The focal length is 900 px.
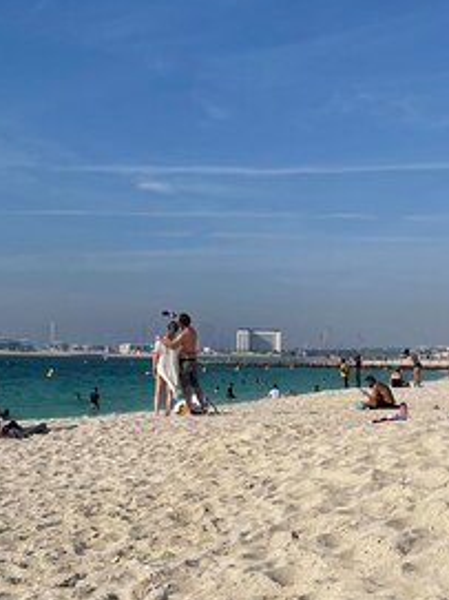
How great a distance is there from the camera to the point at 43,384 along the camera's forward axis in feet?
238

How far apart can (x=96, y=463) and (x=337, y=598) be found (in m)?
6.21

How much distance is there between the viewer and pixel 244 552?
19.2 ft

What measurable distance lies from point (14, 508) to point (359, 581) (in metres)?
4.20

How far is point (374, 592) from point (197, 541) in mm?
1926

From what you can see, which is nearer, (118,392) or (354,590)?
(354,590)

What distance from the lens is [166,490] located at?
324 inches

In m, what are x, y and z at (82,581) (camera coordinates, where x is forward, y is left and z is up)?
(5.60, 0.90, -1.79)

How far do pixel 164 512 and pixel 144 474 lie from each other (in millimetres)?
1851

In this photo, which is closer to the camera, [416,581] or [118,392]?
[416,581]

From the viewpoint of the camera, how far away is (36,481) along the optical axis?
957 centimetres

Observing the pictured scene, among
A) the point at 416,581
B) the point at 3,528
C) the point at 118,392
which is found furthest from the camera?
the point at 118,392

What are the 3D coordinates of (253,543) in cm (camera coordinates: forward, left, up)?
(603, -20, -168)

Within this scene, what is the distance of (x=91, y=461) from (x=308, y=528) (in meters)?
5.14

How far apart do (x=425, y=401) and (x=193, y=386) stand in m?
9.79

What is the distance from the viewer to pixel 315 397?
29.3 m

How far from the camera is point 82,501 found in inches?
319

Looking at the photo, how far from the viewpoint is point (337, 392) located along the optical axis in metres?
32.0

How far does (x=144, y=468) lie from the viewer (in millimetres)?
9627

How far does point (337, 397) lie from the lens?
28477 mm

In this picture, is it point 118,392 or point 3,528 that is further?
point 118,392

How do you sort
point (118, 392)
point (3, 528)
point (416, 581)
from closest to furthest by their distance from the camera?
point (416, 581) → point (3, 528) → point (118, 392)

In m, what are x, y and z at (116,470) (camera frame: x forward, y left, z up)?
(9.76, 1.19, -1.88)
